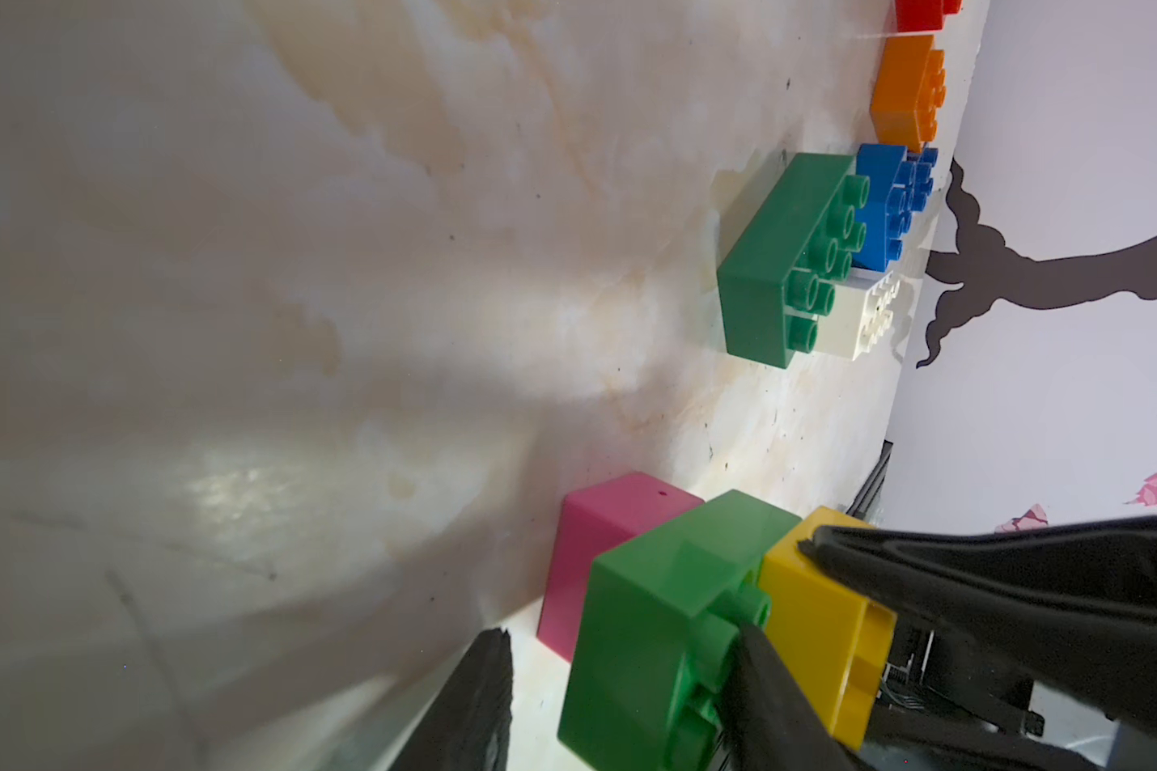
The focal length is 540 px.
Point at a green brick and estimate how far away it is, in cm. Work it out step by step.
Position in the image: (672, 591)
Edges: (584, 605), (732, 666)
Span in the image = sqrt((732 - 584)**2 + (666 - 605)**2) = 160 px
True span ~ 2.4 cm
Distance from the camera = focal length * true span / span in the image = 540 * 2.4 / 160 = 8.1 cm
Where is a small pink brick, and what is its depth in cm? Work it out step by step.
Position in the image: (613, 510)
Edges: (542, 609), (652, 477)
Span in the image = sqrt((652 - 542)**2 + (609 - 477)**2) = 172 px
True span ~ 3.6 cm
Distance from the camera = focal length * true span / span in the image = 540 * 3.6 / 172 = 11.3 cm
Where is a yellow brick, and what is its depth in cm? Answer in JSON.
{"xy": [828, 629], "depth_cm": 9.5}
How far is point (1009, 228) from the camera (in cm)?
61.3
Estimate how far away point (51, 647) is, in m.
0.05
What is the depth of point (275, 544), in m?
0.06
